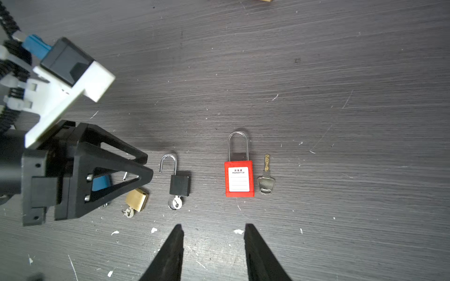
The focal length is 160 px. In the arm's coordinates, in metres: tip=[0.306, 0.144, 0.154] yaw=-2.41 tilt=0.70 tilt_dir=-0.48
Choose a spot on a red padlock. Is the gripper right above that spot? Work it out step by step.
Red padlock: pixel (239, 181)
Where the gripper would land: (241, 196)
Offset right in the image ≈ 0.001 m
Offset up in the image ≈ 0.022 m
Image right, in the arm's axes = (cos(yaw), sin(yaw)) = (cos(-2.41), sin(-2.41)) = (-0.744, -0.668)
Image up, in the arm's axes = (-sin(yaw), cos(yaw)) = (0.668, -0.744)
Move = offset right · image right + offset up · image up = 0.001 · (-0.744, -0.668) + 0.022 · (0.668, -0.744) = (0.014, -0.017) m
Target = tip + move = (0.306, 0.144) + (0.014, -0.017) = (0.320, 0.127) m
Distance to move = √(0.014² + (-0.017)²) = 0.022 m
Lined up (within 0.02 m)? 0.022 ≥ 0.02, so no
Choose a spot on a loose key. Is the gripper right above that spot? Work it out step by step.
Loose key: pixel (267, 181)
Where the gripper would land: (241, 196)
Offset right in the image ≈ 0.037 m
Offset up in the image ≈ 0.020 m
Image right, in the arm's axes = (cos(yaw), sin(yaw)) = (cos(-2.41), sin(-2.41)) = (-0.744, -0.668)
Image up, in the arm's axes = (-sin(yaw), cos(yaw)) = (0.668, -0.744)
Move = offset right · image right + offset up · image up = 0.037 · (-0.744, -0.668) + 0.020 · (0.668, -0.744) = (-0.014, -0.040) m
Target = tip + move = (0.306, 0.144) + (-0.014, -0.040) = (0.292, 0.104) m
Distance to move = √((-0.014)² + (-0.040)²) = 0.042 m
Lined up (within 0.02 m)? 0.042 ≥ 0.02, so no
